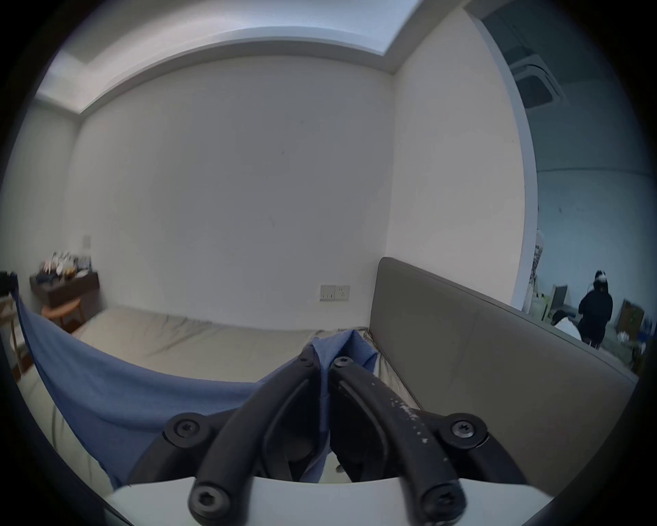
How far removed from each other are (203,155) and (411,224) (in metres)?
1.231

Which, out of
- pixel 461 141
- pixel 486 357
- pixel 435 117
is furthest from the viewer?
pixel 435 117

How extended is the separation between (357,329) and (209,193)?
4.035 feet

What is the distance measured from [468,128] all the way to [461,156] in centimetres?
11.7

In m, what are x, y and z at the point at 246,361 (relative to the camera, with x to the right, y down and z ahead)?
(-0.394, 0.467, 0.805)

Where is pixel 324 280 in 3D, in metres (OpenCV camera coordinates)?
(-0.026, 0.101, 1.137)

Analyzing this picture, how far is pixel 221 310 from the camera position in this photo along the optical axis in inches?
42.09

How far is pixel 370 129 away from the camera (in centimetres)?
100.1

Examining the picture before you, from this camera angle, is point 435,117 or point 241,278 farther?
point 241,278

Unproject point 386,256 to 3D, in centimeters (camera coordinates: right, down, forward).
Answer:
(35.0, -4.5, 115.2)

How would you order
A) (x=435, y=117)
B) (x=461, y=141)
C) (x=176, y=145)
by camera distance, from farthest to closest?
(x=176, y=145) > (x=435, y=117) > (x=461, y=141)

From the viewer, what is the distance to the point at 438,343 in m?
0.548

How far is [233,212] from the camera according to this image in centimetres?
97.9

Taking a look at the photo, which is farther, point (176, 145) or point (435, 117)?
point (176, 145)

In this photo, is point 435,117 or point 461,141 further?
point 435,117

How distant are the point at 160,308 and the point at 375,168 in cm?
169.1

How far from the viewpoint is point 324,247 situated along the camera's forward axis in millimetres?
1099

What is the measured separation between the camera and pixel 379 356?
940 millimetres

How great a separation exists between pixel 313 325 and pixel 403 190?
960 millimetres

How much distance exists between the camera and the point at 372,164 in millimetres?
1048

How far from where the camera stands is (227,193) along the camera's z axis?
3.124 feet

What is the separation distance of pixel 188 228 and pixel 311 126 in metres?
0.941

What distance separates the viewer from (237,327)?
1079mm
